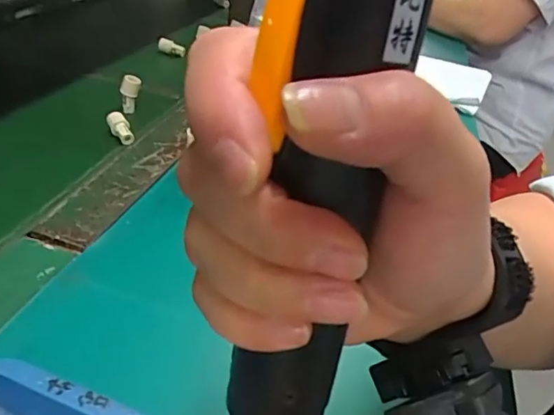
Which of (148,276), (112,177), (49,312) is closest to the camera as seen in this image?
(49,312)

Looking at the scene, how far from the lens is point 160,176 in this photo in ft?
1.606

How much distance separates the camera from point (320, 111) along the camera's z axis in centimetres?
11.0

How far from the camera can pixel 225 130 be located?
117 mm

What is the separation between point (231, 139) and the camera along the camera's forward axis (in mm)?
116

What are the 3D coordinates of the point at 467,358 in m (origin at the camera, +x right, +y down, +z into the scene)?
(0.068, 0.054, 0.195)

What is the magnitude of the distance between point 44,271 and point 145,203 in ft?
0.349

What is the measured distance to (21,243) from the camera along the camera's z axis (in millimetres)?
383

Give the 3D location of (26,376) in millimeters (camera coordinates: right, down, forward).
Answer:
(-126, 85, 262)

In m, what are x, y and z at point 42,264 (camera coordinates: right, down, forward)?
(-0.164, 0.040, 0.364)

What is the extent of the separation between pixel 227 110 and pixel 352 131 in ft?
0.093

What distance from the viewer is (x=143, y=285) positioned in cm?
36.3

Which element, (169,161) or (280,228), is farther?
(169,161)

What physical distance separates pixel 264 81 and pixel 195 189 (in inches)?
1.47

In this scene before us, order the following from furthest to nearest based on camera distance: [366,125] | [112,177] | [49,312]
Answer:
1. [112,177]
2. [49,312]
3. [366,125]

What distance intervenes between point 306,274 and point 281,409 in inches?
2.04

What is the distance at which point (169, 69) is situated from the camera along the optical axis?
2.660 ft

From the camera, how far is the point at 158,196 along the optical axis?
44.8cm

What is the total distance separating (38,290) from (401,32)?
301mm

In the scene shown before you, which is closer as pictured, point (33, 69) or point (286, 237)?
point (286, 237)

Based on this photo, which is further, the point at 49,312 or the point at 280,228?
the point at 49,312

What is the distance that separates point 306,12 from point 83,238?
1.062 ft

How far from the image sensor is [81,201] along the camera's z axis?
432 mm
